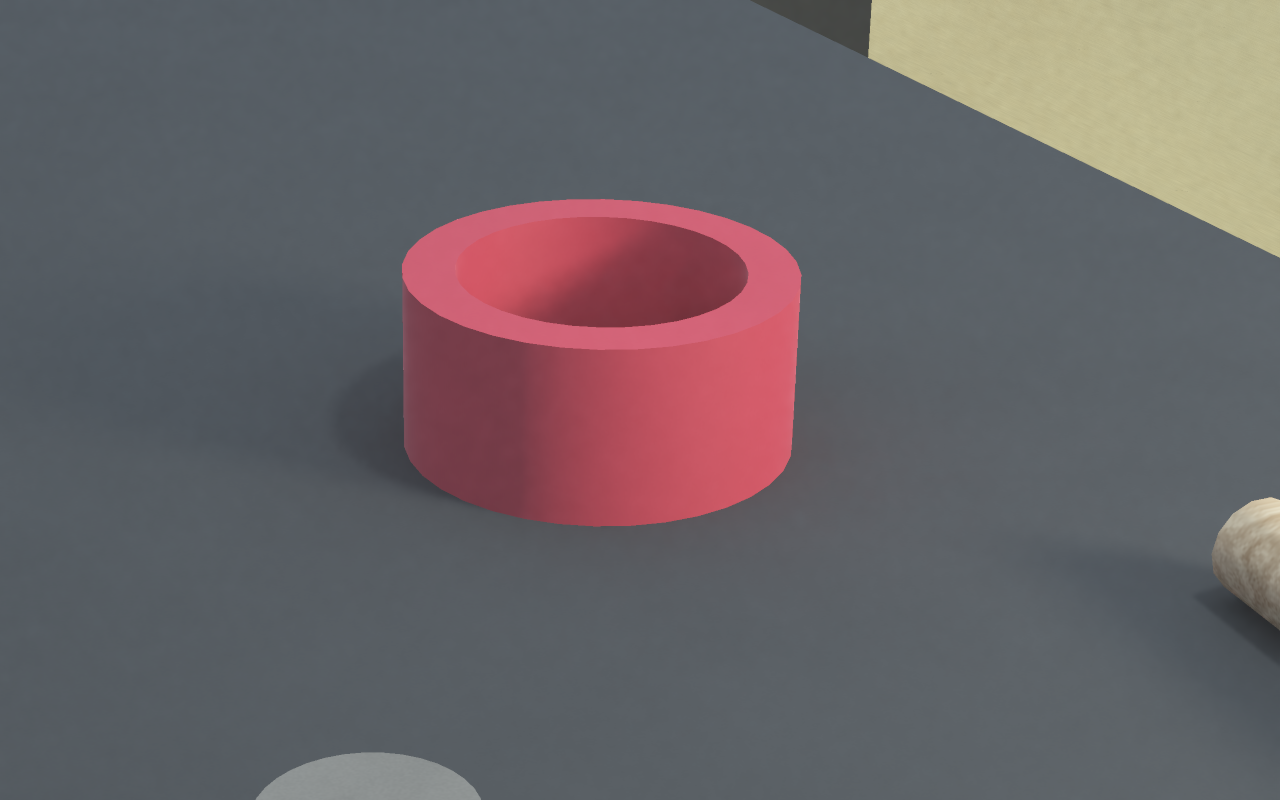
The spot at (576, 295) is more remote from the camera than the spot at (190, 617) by 5 inches.
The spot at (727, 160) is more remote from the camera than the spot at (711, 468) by 10 inches.
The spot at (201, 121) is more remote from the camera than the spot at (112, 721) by 14 inches.
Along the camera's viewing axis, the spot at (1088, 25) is 131 inches out.
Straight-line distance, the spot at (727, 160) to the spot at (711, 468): 10 inches.
